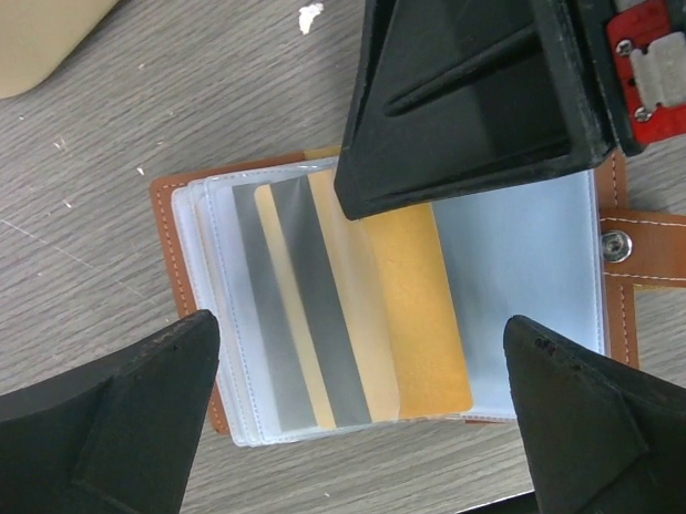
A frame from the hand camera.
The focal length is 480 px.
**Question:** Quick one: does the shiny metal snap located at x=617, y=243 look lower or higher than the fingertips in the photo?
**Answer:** higher

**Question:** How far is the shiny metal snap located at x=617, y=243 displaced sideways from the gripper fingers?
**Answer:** 8.1 cm right

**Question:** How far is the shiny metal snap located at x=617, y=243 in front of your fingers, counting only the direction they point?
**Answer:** 2.0 cm

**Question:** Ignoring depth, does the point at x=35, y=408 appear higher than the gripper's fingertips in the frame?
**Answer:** no

